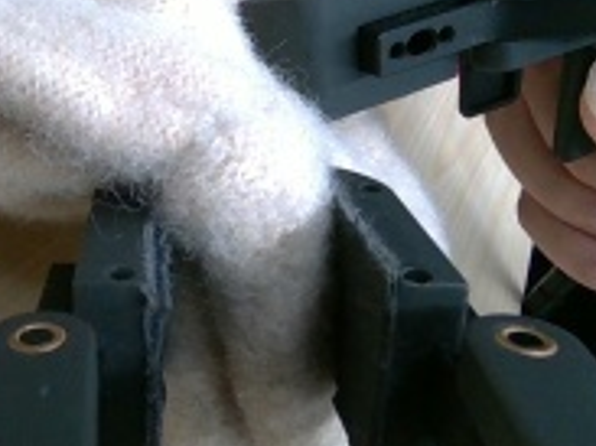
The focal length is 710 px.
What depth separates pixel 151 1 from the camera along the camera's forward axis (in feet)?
0.357

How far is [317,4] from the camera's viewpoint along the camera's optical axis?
4.65 inches

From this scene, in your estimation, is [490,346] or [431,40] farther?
[431,40]

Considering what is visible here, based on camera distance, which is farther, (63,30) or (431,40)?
(431,40)

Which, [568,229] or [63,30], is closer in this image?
[63,30]

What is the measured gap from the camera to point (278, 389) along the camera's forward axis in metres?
0.090

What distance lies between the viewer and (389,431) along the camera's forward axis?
0.263 ft

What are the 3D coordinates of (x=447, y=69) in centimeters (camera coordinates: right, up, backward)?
(2.7, 2.9, -13.7)

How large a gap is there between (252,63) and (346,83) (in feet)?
0.069

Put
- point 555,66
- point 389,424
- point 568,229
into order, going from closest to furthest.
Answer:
point 389,424, point 555,66, point 568,229

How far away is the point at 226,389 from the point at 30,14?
5.9 cm

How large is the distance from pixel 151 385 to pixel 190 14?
0.200 feet

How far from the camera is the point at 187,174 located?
0.099 m

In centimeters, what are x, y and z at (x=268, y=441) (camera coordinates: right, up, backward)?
(-0.4, -2.8, -9.3)

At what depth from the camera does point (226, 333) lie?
0.089 m

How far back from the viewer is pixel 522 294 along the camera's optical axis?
0.318 meters

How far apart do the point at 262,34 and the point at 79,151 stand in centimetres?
4.2

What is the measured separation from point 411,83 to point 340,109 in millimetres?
16

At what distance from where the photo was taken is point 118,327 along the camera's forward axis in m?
0.073

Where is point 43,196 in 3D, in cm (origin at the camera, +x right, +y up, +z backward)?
(-3.5, 0.3, -9.3)

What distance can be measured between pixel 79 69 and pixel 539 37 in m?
0.082

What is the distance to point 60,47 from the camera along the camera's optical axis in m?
0.096

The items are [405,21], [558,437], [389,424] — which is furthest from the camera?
[405,21]
